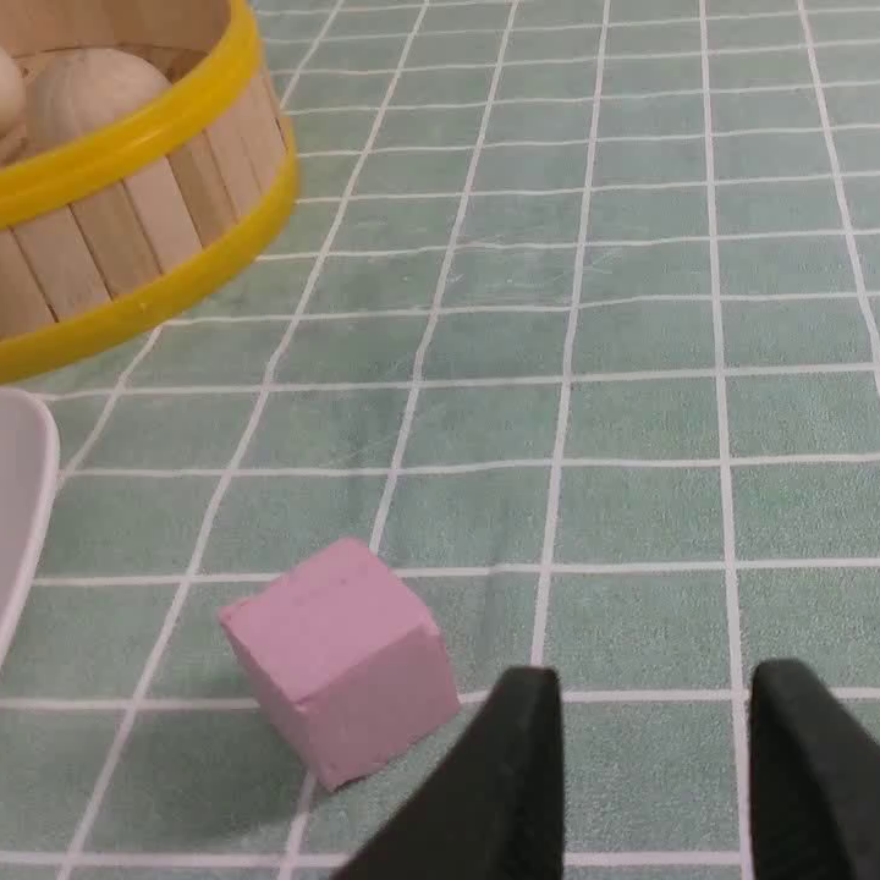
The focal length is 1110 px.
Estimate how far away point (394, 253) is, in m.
0.368
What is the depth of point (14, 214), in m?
0.298
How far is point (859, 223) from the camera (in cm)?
35.6
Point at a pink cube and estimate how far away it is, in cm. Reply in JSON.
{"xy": [335, 637], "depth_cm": 20.5}
